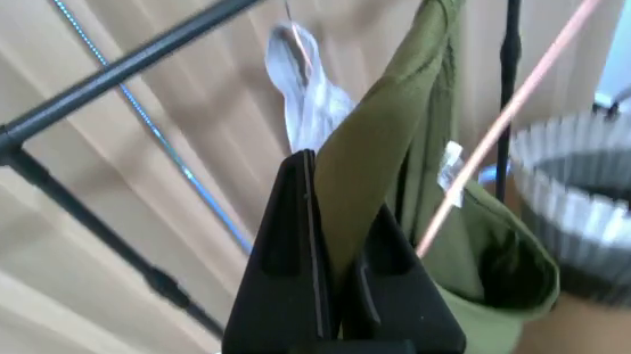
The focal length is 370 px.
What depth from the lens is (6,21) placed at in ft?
1.433

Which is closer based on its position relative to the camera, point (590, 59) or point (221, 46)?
point (221, 46)

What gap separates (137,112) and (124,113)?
20 mm

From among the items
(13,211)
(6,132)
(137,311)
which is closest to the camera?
(6,132)

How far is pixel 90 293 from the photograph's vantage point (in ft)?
2.639

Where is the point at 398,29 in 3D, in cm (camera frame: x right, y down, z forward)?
(16.4, -29.6, 74.8)

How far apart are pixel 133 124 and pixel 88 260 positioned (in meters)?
0.343

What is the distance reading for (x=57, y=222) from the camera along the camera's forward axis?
67.1 centimetres

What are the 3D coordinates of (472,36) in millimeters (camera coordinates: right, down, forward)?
(363, -326, 877)

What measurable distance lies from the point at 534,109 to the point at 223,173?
3.191 feet

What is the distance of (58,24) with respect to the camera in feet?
1.536

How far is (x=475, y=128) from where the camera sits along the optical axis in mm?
1084

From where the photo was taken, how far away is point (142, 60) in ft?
1.166

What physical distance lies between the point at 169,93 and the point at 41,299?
0.538 meters

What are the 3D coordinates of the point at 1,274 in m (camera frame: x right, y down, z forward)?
(-0.604, 0.189, 0.665)

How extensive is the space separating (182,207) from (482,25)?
0.781 metres

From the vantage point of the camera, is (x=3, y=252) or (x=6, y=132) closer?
(x=6, y=132)

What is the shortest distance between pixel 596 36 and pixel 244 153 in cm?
104.9

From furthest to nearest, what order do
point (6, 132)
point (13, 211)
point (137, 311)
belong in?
1. point (137, 311)
2. point (13, 211)
3. point (6, 132)

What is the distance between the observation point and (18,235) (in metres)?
0.638

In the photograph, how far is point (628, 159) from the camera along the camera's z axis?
99.9cm

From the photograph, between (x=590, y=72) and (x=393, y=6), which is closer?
(x=393, y=6)

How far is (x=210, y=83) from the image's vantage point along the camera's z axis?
2.155 ft
